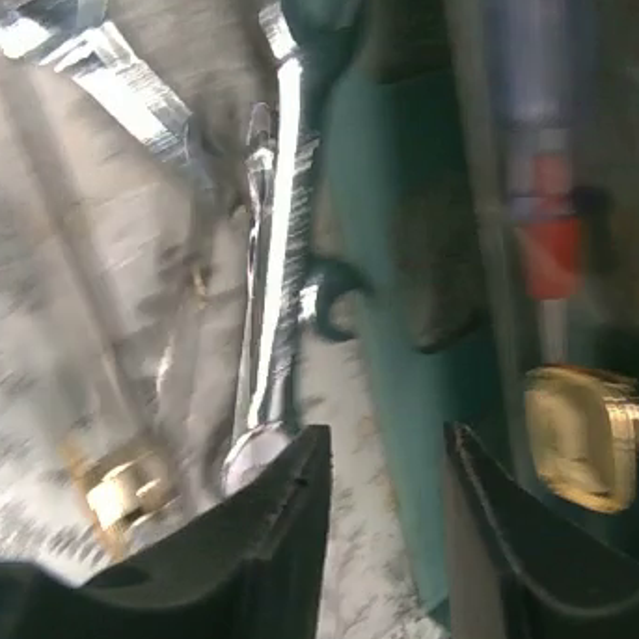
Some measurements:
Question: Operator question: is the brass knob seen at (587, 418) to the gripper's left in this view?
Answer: no

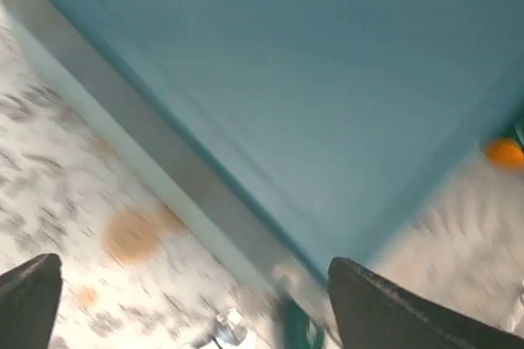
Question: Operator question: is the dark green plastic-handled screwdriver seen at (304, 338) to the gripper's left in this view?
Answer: no

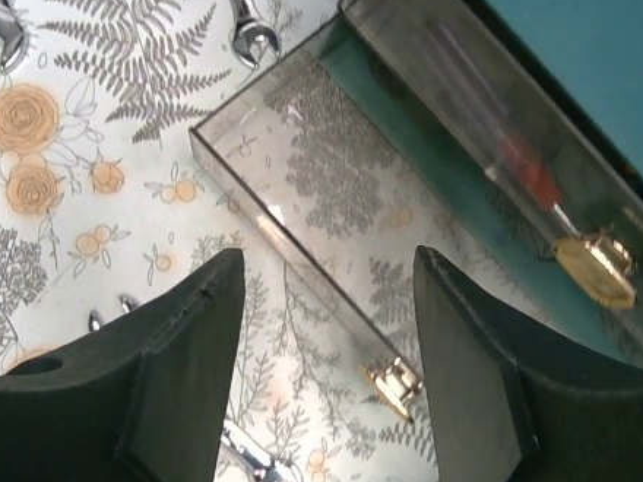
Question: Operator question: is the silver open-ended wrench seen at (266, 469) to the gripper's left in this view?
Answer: yes

